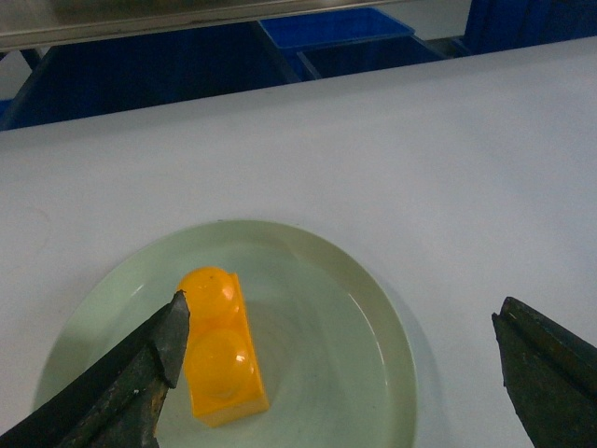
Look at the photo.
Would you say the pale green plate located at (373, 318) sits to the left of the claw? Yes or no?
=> No.
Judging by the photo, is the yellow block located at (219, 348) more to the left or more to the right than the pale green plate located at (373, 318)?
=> left
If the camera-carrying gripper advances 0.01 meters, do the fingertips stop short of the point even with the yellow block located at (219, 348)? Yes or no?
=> Yes.
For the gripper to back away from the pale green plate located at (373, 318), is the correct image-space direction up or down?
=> up
